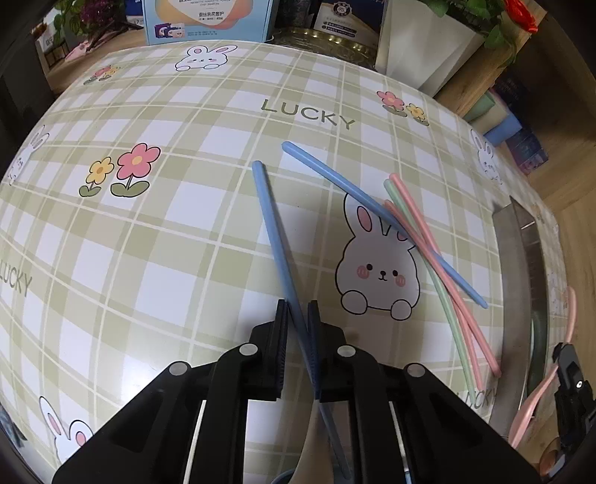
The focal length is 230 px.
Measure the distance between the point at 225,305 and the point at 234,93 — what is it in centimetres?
19.8

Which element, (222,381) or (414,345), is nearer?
(222,381)

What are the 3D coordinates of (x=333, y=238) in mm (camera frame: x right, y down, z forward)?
(25, -6, 153)

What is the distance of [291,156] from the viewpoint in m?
0.17

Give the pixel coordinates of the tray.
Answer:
[522,268]

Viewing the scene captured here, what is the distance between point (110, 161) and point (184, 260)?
4.86 inches

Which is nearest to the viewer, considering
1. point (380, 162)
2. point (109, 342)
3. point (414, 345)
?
point (109, 342)

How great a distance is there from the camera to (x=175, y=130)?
0.521 feet

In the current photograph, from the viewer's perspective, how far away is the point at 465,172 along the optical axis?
22.6 centimetres

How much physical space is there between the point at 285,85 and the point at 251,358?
25.3cm

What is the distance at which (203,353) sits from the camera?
11.3 cm

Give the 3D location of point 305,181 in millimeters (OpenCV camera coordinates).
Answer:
(7, -49, 164)

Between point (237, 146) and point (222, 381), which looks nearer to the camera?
point (222, 381)

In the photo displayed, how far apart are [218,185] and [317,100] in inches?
5.70

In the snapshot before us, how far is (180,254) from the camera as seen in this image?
0.423ft

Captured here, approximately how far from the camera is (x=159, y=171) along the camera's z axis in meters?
0.14

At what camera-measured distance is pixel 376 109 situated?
0.729ft

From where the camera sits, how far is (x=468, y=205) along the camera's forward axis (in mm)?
204
